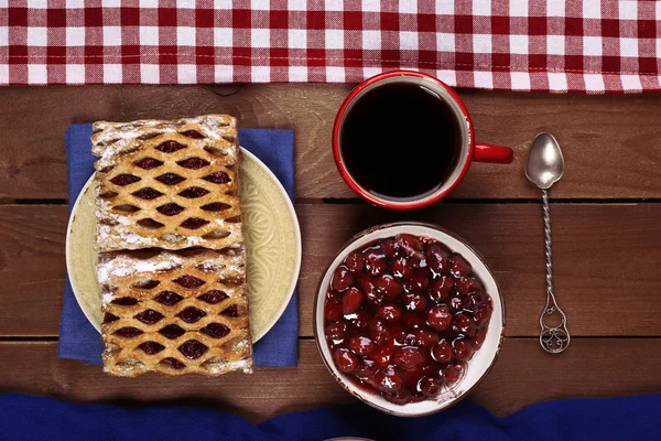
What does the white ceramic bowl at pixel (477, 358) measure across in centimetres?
11.6 cm.

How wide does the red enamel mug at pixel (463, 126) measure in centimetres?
8.1 cm.

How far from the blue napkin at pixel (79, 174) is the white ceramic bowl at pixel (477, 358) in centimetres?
28.1 cm.

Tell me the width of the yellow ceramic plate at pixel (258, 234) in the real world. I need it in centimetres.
15.2 cm.

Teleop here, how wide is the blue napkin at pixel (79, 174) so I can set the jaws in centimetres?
16.0 cm.

